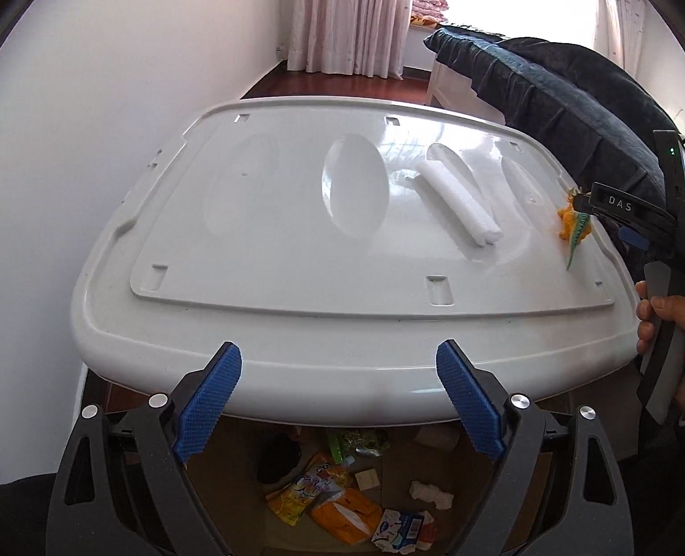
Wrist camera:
Q1. Say the depth of pixel (342, 482).
A) 353 millimetres
B) 163 millimetres
C) 75 millimetres
A1. A) 353 millimetres

Q2. Say the depth of pixel (309, 69).
A) 1487 millimetres
B) 12512 millimetres
C) 3024 millimetres
D) 6151 millimetres
A2. A) 1487 millimetres

Q3. Say the depth of pixel (313, 462).
A) 381 millimetres
B) 769 millimetres
A3. A) 381 millimetres

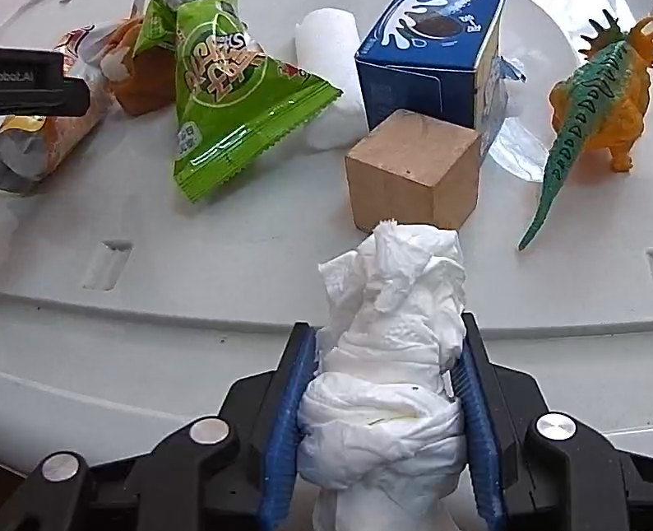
Q4. Say the depth of pixel (67, 228).
A) 112 millimetres
B) 220 millimetres
C) 57 millimetres
D) 433 millimetres
A4. B) 220 millimetres

Q5. Say the depth of pixel (522, 417).
A) 81 millimetres
B) 127 millimetres
A5. A) 81 millimetres

Q6. Say the depth of pixel (542, 529).
A) 169 millimetres
B) 63 millimetres
C) 103 millimetres
D) 277 millimetres
A6. B) 63 millimetres

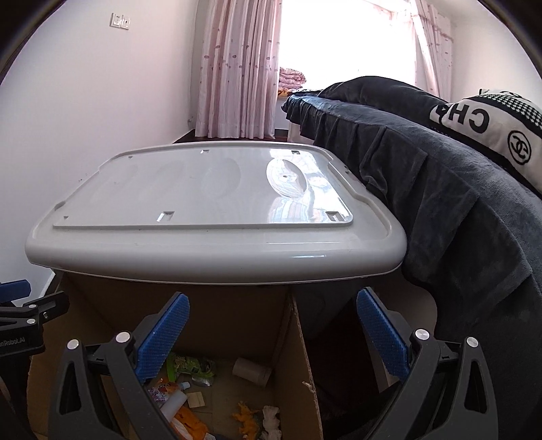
Q7. Say the depth of pixel (385, 145).
A) 309 millimetres
B) 57 millimetres
C) 100 millimetres
D) 176 millimetres
A7. A) 309 millimetres

Q8. Say the depth of pixel (272, 377).
A) 373 millimetres
B) 743 millimetres
A8. A) 373 millimetres

Q9. Say the depth of pixel (243, 364).
A) 369 millimetres
B) 204 millimetres
A9. A) 369 millimetres

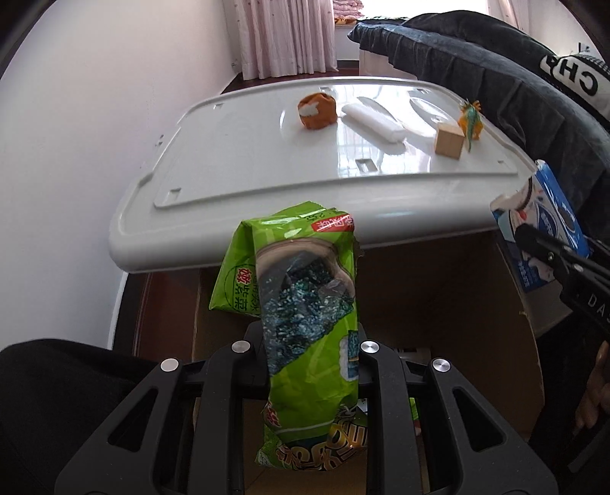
Q10. Say the depth of pixel (453, 301).
A) 591 millimetres
B) 181 millimetres
C) 100 millimetres
D) 327 millimetres
A10. D) 327 millimetres

Q11. Say the depth of pixel (219, 62).
A) 1180 millimetres
B) 2534 millimetres
A11. A) 1180 millimetres

Q12. Say the depth of pixel (288, 59).
A) 904 millimetres
B) 1463 millimetres
A12. B) 1463 millimetres

